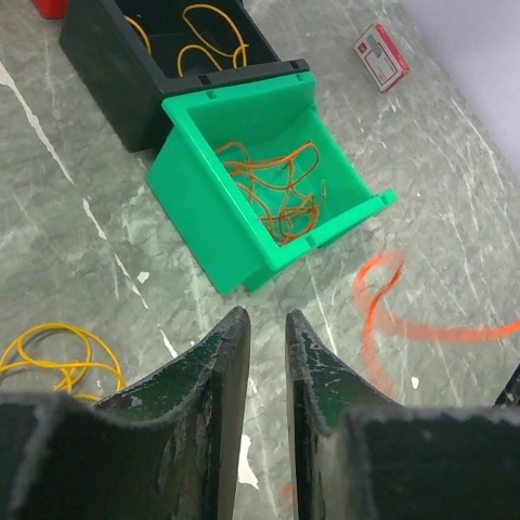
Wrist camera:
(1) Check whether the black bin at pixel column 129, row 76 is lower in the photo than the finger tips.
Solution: nope
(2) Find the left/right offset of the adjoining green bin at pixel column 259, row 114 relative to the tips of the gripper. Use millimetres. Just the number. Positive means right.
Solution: -16
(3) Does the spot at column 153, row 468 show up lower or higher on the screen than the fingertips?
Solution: lower
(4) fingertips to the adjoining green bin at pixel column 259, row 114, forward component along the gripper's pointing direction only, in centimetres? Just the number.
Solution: 22.7
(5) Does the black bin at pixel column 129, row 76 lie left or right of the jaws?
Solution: left
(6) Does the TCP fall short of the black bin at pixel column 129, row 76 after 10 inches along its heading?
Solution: nope
